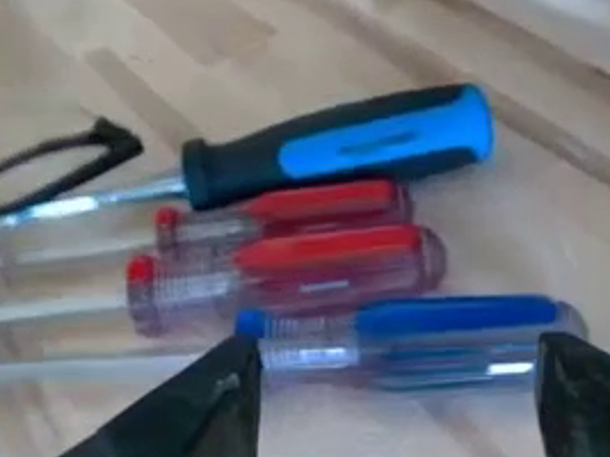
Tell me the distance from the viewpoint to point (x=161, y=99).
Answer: Looks like 36.4 cm.
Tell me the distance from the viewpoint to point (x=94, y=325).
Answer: Looks like 27.4 cm.
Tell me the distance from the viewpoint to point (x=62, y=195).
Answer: Looks like 31.4 cm.
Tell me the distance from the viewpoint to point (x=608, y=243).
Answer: Looks like 26.8 cm.
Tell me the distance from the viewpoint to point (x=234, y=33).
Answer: Looks like 39.6 cm.
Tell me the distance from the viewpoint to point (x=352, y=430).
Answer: Looks like 23.1 cm.
